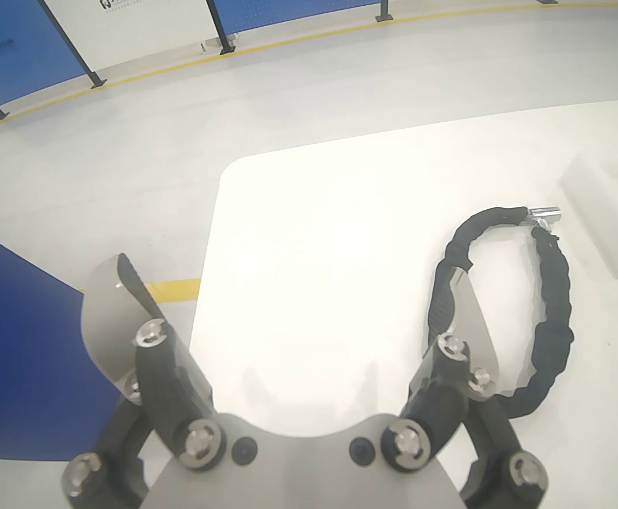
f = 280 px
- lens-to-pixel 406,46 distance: 2.063 metres
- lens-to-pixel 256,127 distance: 1.786 metres
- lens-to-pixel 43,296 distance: 0.552 metres
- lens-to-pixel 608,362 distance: 0.240 metres
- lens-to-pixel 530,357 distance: 0.257 metres
